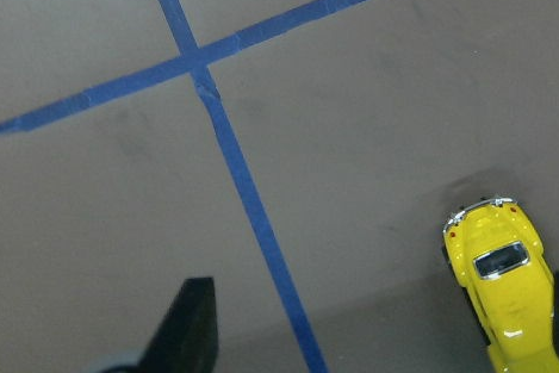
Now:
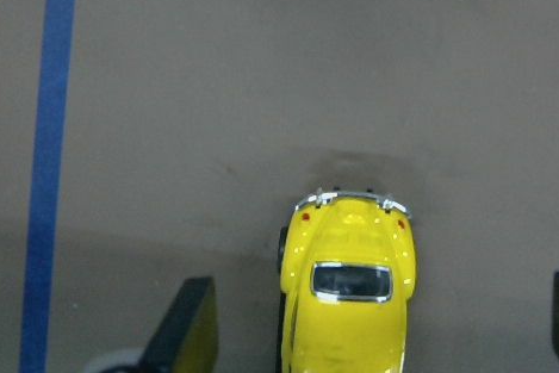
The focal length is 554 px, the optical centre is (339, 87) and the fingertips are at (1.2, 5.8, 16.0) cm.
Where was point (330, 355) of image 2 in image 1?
[510, 310]
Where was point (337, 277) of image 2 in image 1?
[491, 261]
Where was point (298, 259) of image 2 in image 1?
[462, 262]
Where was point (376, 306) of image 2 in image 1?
[523, 268]
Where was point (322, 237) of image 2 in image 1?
[469, 242]
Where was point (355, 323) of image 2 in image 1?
[516, 283]
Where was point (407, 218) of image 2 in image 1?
[515, 204]
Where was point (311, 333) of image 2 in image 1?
[493, 302]
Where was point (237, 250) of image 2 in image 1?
[421, 275]
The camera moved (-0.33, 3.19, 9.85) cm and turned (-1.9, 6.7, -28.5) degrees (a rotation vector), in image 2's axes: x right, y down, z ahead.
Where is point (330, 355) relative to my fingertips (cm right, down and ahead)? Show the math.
In image 1: (510, 310)
Lens distortion: small
Corrected for the turn = (510, 310) rotated by (1.9, -6.7, 28.5) degrees = (325, 323)
Shift in y = 323 - 355 = -32 px
Pixels from centre = 323 - 87 = 236 px
Depth = (focal length * move down - pixels from centre * move ahead) / shift = (554 * 3.19 - 236 * 9.85) / (-32) = (1767.26 - 2324.6) / (-32) = -557.34 / (-32) = 17.4 cm
Right of the camera = (x - centre x) * depth / focal length = (330 - 339) * 17.4 / 554 = -0.3 cm
Down from the camera = (y - centre y) * depth / focal length = (355 - 87) * 17.4 / 554 = 8.4 cm
Offset = (right, down, depth) - fingertips = (-0.3, 8.4, 17.4) - (1.2, 5.8, 16.0) = (-1.5, 2.6, 1.4) cm
Between the fingers? no
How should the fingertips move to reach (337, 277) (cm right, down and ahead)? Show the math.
In image 1: (491, 261)
Lens distortion: small
Corrected for the turn = (491, 261) rotated by (1.9, -6.7, 28.5) degrees = (331, 274)
Shift in x = 331 - 337 = -6 px, too small to triangulate
Depth by eye ≈ 17.5 cm
Right of the camera = (x - centre x) * depth / focal length = (337 - 339) * 17.5 / 554 = -0.1 cm
Down from the camera = (y - centre y) * depth / focal length = (277 - 87) * 17.5 / 554 = 6.0 cm
Offset = (right, down, depth) - fingertips = (-0.1, 6.0, 17.5) - (1.2, 5.8, 16.0) = (-1.3, 0.2, 1.5) cm
Between the fingers? maybe
